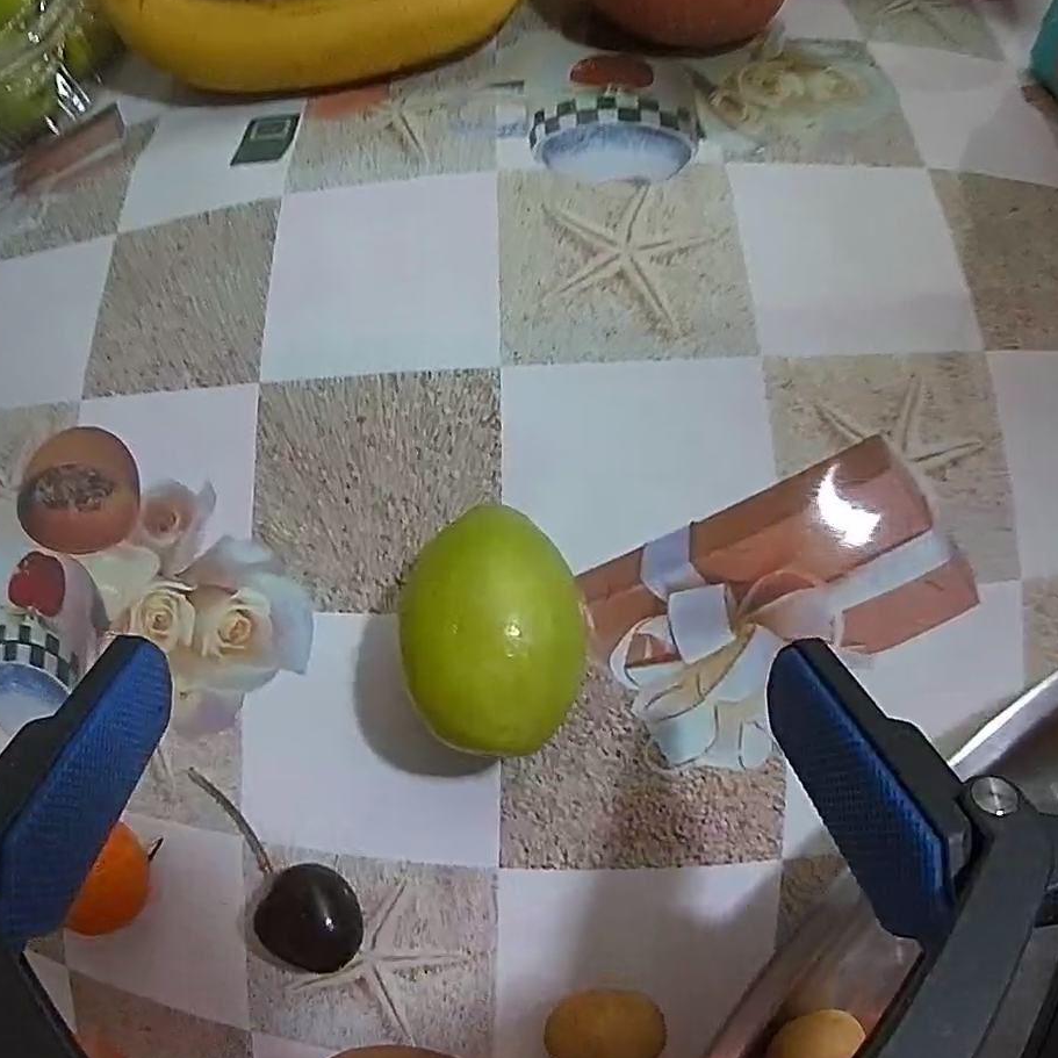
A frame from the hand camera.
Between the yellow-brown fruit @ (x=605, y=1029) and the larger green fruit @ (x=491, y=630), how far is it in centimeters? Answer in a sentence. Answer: That's roughly 9.5 cm.
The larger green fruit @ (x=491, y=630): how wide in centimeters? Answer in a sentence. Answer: That'd be about 3.7 cm.
